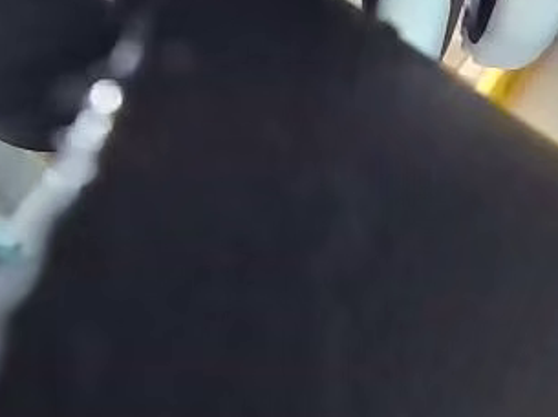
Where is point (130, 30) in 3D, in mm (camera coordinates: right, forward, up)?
(-17, 65, 21)

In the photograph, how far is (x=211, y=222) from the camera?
0.213 ft

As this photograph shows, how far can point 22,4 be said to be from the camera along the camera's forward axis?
0.06 m

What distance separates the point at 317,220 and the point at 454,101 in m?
0.02

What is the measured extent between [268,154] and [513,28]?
8.1 cm

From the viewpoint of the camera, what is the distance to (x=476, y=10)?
122 millimetres

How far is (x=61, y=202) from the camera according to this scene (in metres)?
0.07

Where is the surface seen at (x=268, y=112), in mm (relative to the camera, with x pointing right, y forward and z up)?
(-1, 71, 12)

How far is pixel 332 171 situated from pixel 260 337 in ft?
0.07

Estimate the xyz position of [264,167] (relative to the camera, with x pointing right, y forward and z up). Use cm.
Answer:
(-0.2, 6.8, 0.5)

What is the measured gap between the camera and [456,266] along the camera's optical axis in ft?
0.21

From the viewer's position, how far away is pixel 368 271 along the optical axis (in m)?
0.07

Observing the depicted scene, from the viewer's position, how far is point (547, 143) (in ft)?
0.23

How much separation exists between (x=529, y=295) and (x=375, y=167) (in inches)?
0.89

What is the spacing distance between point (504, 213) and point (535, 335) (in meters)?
0.01

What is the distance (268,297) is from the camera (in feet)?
0.20

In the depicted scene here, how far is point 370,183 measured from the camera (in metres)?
0.07

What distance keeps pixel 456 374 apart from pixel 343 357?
0.041 feet
